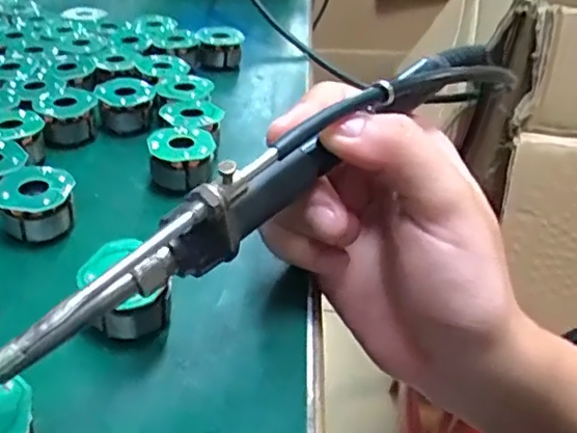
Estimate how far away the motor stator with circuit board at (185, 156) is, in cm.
28.3
